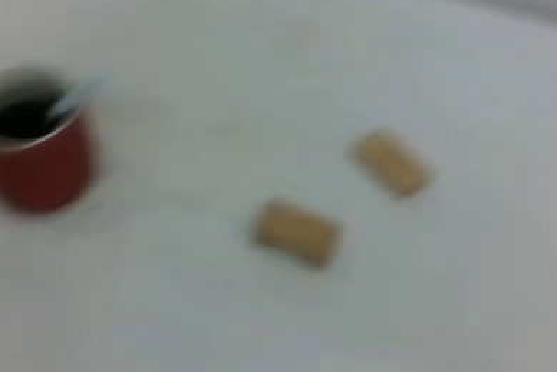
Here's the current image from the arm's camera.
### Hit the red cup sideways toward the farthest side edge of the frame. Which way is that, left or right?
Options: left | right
right

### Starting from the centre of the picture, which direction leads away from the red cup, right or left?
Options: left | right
right

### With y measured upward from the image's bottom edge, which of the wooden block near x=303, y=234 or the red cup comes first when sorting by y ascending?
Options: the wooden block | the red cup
the wooden block

